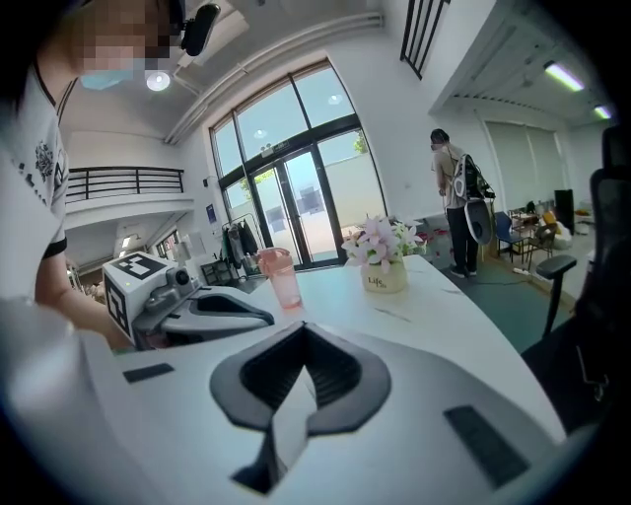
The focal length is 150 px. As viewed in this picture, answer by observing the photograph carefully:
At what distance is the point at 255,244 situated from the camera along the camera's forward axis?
308.1 cm

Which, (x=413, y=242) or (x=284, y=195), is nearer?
(x=413, y=242)

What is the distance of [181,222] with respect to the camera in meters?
3.79

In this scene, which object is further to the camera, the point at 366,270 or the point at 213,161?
the point at 213,161

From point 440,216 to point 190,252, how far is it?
5405 millimetres

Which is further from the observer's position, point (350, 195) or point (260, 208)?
point (260, 208)

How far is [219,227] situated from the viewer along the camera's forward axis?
3.30 m

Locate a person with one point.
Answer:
[455, 196]

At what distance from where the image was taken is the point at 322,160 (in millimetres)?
2532

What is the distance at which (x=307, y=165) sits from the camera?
8.691 ft

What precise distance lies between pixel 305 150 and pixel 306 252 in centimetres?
204.0

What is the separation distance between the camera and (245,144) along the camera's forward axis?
2.84m

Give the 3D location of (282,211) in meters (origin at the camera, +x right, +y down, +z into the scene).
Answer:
(-0.541, -0.854, 3.054)

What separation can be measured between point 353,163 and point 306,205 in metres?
1.19

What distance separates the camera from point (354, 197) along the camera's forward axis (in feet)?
8.33

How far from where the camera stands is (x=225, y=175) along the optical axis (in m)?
3.20

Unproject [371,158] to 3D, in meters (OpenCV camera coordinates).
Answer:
(1.101, -1.641, 2.245)

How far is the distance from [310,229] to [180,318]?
294.0 cm
